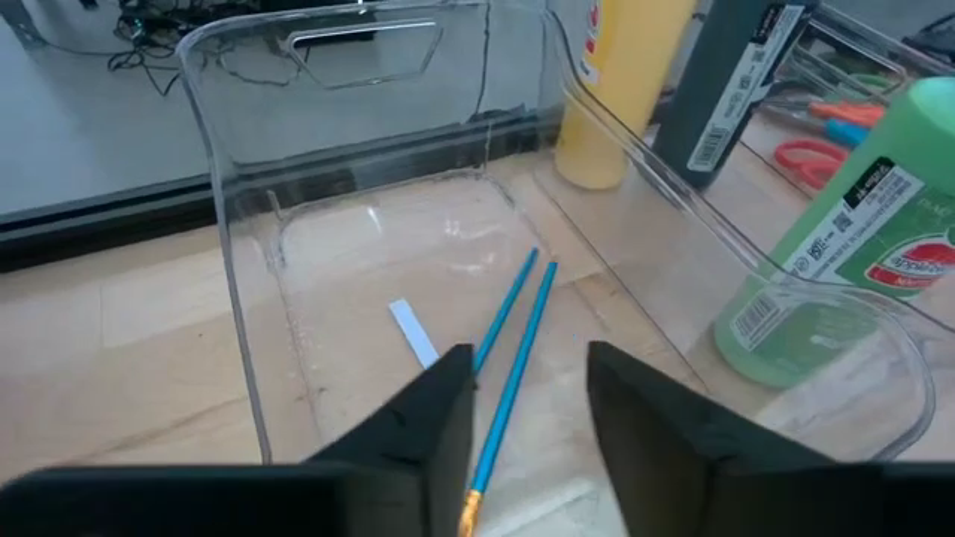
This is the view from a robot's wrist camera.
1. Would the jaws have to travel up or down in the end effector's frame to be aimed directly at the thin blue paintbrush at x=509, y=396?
It's down.
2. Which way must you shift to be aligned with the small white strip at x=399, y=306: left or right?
I'd say left.
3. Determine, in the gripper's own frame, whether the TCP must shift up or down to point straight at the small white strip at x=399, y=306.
Move down.
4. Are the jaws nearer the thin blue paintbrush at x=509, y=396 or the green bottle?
The thin blue paintbrush is the nearer one.
